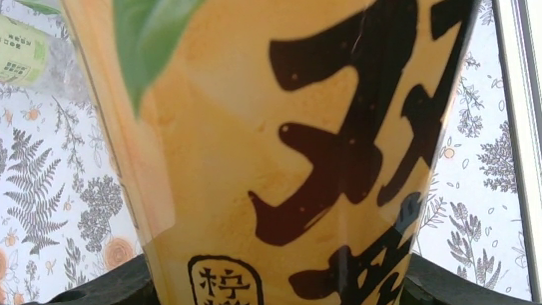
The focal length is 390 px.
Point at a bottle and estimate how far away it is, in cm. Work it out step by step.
Pixel: (8, 51)
Edges: (17, 85), (33, 28)
Apparent span = sqrt((33 - 17)^2 + (85 - 28)^2) = 59 px
Actual span: about 5.4 cm
Depth = focal length * actual span / apparent span = 390 * 5.4 / 59 = 35.7 cm
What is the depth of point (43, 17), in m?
0.472
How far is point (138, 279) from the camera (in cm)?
8.4
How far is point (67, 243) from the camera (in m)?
0.443
